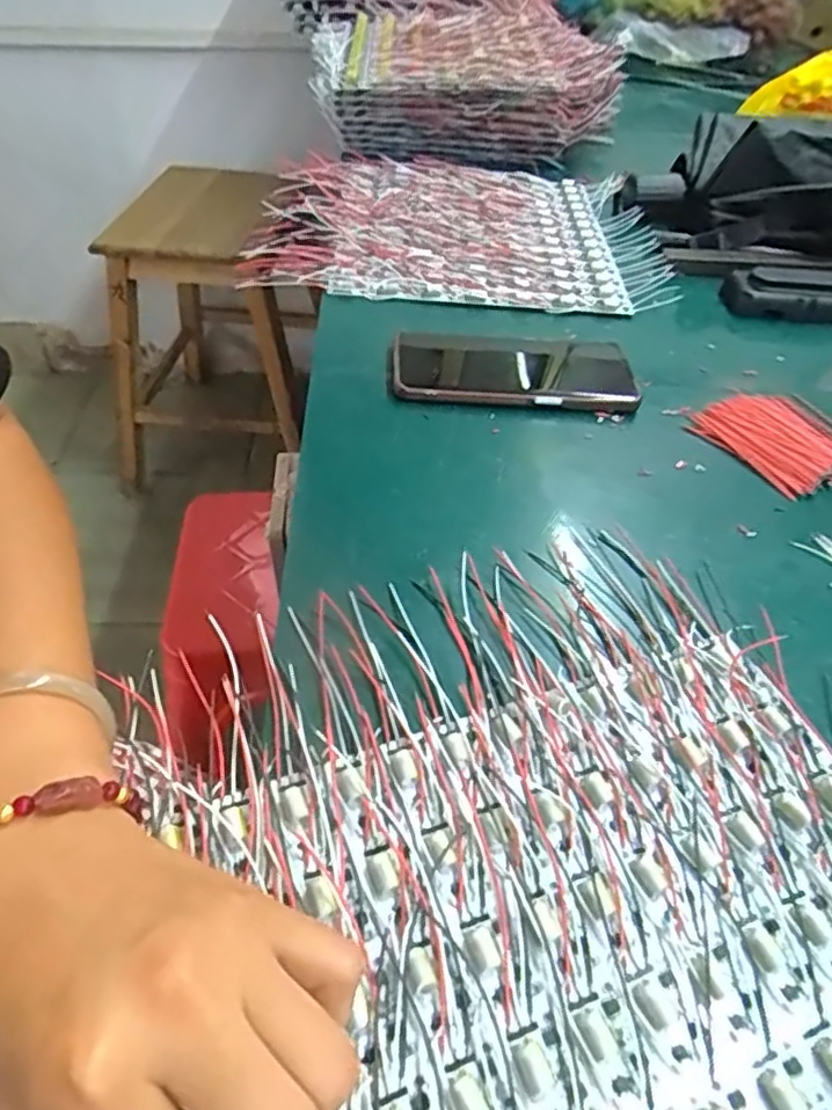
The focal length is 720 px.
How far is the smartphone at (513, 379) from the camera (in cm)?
49.6
